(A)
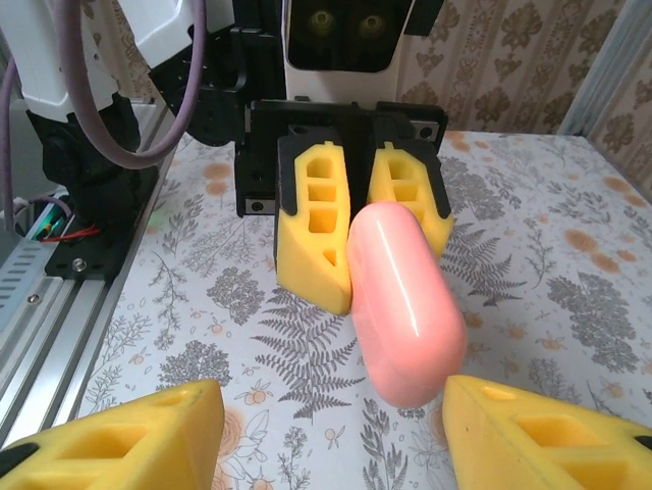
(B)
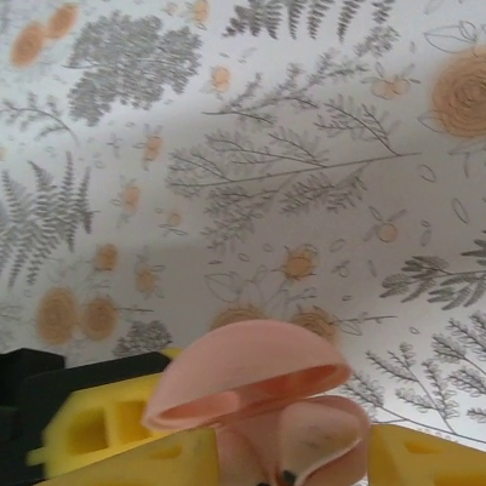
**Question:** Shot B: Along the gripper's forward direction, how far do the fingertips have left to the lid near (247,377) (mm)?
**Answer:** 9

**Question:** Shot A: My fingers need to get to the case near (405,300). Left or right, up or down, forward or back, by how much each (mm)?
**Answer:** right: 19 / up: 14 / forward: 19

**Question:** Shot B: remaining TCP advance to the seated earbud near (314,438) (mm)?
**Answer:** 5

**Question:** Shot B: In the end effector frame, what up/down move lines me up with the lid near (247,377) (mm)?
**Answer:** up: 11

